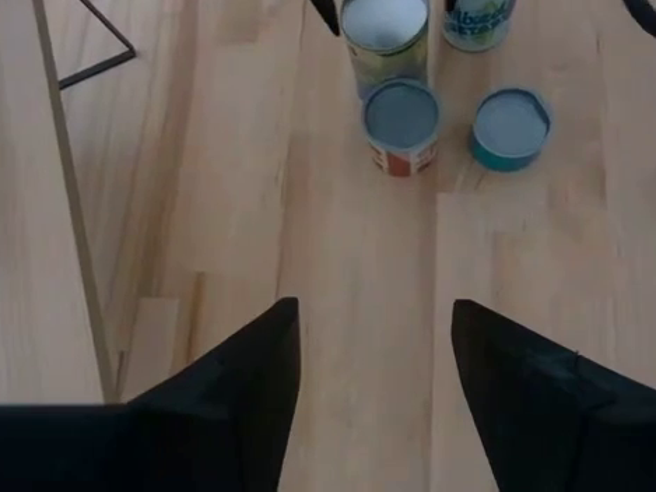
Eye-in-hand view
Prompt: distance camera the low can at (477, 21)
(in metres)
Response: roughly 0.389 metres

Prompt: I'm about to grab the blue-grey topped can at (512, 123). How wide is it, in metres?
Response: roughly 0.059 metres

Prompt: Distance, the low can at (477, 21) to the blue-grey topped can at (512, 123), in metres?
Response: roughly 0.096 metres

